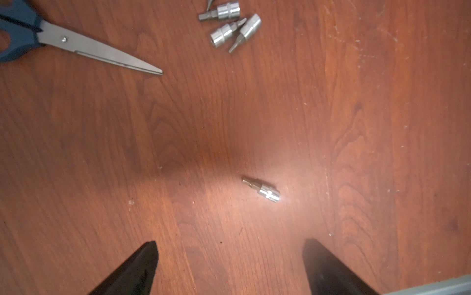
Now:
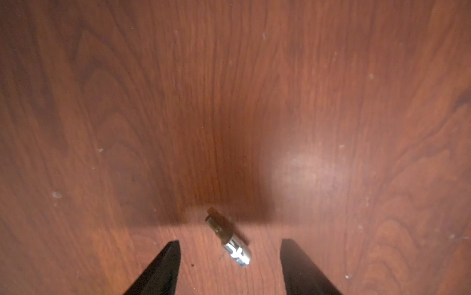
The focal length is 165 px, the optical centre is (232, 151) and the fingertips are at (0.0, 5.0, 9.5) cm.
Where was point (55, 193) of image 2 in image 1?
[130, 201]
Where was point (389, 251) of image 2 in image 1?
[352, 209]
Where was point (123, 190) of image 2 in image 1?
[174, 192]
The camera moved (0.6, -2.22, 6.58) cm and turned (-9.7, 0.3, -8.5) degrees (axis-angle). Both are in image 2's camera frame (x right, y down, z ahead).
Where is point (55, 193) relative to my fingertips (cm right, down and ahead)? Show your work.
In image 1: (130, 201)
Lens distortion: small
Corrected for the turn = (130, 201) rotated by (9.7, -0.3, 8.5) degrees = (128, 157)
Parallax in x = 128 - 55 = 73 px
Pixels from centre = 128 - 232 = -104 px
Depth = (focal length × move right - pixels from centre × move ahead) / parallax = (165 × 0.6 - (-104) × 6.58) / 73 = (99 - (-684.32)) / 73 = 783.32 / 73 = 10.7 cm
Right of the camera ≈ -11.5 cm
Down from the camera ≈ 2.5 cm
Offset = (right, down, depth) - fingertips = (-11.5, 2.5, 10.7) - (0.0, 5.0, 9.5) = (-11.5, -2.5, 1.2) cm
Is that point where the fingertips would close? no
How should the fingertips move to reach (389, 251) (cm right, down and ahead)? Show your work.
In image 1: (352, 209)
Lens distortion: small
Corrected for the turn = (352, 209) rotated by (9.7, -0.3, 8.5) degrees = (337, 195)
Parallax in y = 195 - 251 = -56 px
Pixels from centre = 195 - 151 = 44 px
Depth = (focal length × move down - pixels from centre × move ahead) / parallax = (165 × (-2.22) - 44 × 6.58) / (-56) = (-366.3 - 289.52) / (-56) = -655.82 / (-56) = 11.7 cm
Right of the camera ≈ 11.2 cm
Down from the camera ≈ 6.6 cm
Offset = (right, down, depth) - fingertips = (11.2, 6.6, 11.7) - (0.0, 5.0, 9.5) = (11.2, 1.6, 2.2) cm
Is that point where the fingertips would close? no
